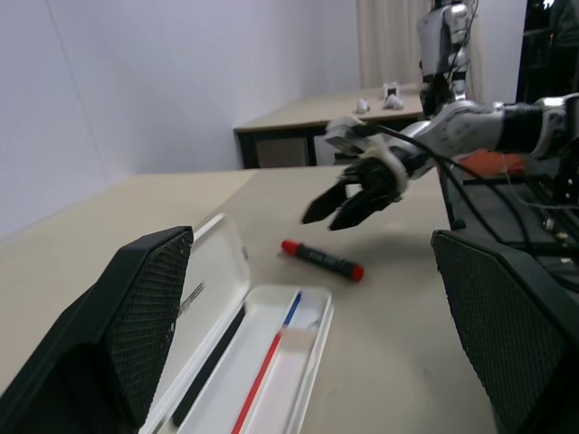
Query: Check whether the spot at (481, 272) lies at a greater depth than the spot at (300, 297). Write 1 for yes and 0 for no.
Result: 0
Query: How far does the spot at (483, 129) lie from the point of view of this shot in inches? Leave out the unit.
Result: 14.8
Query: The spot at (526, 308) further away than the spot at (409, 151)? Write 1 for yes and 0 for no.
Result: 0
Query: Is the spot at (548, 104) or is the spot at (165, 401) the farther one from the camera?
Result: spot at (548, 104)
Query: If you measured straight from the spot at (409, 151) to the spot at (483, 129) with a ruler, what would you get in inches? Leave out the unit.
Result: 3.1
